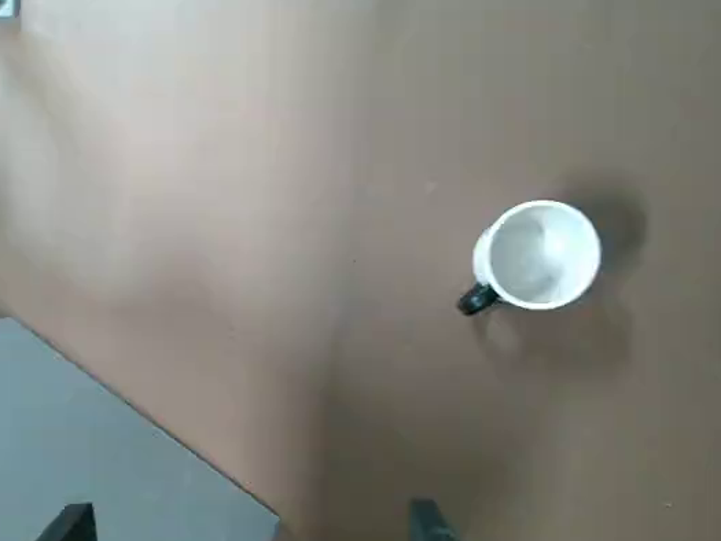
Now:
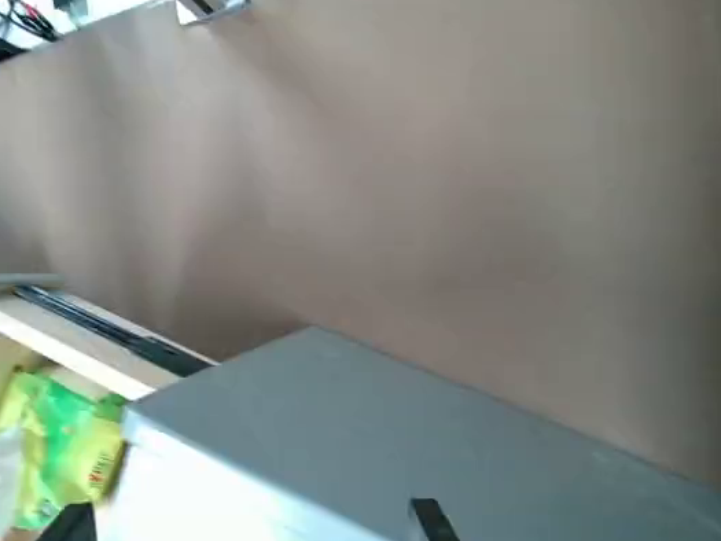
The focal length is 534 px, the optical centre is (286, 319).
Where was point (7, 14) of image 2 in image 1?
out of view
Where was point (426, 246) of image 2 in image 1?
[119, 272]
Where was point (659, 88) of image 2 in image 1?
[310, 191]
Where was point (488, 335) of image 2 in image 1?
[151, 359]
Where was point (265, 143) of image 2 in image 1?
[9, 147]
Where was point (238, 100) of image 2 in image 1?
out of view
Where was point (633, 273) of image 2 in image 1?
[266, 334]
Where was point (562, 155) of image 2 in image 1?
[233, 224]
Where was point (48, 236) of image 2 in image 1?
out of view
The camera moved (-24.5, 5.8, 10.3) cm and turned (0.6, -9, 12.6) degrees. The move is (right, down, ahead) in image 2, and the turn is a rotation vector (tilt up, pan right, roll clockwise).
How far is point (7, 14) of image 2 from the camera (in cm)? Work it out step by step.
Same point in image 1: out of view, so can't triangulate
Estimated depth: about 67.0 cm
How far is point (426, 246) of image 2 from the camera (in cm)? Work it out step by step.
Same point in image 1: (119, 272)
Lens distortion: small
Without the rotation = (119, 272) rotated by (-0.6, 9, -12.6) degrees = (202, 306)
Parallax in x = 202 - 426 = -224 px
Pixels from centre = 202 - 286 = -84 px
Depth = (focal length * move right - pixels from centre * move ahead) / parallax = (534 * (-24.5) - (-84) * 10.3) / (-224) = (-13083 - (-865.2)) / (-224) = -12217.8 / (-224) = 54.5 cm
